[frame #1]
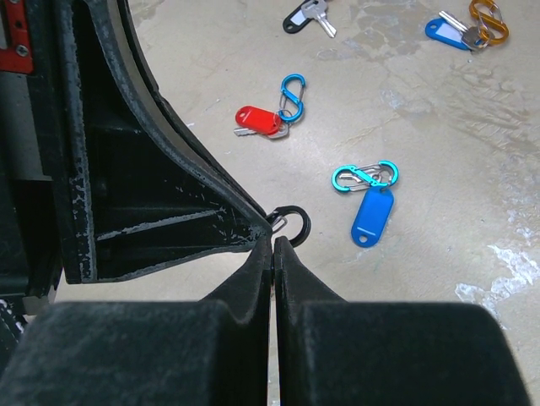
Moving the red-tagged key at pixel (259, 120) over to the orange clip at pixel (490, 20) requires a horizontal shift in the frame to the right.
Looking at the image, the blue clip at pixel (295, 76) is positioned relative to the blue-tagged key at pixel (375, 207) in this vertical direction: up.
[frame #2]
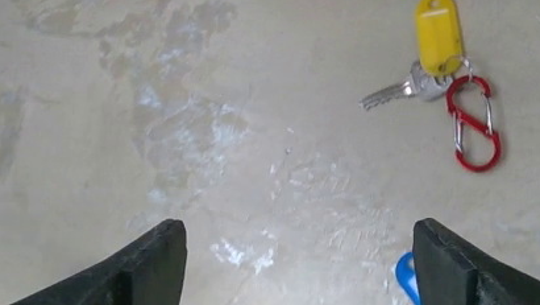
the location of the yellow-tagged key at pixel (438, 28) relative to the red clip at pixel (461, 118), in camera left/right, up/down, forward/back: 0.007 metres to the left, 0.051 metres up and 0.015 metres forward
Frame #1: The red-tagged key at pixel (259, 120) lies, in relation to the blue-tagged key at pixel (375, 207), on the left side of it in the image.
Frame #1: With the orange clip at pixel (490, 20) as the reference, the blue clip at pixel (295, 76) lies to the left in the picture.
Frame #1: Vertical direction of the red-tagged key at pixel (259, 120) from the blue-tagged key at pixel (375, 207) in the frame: up
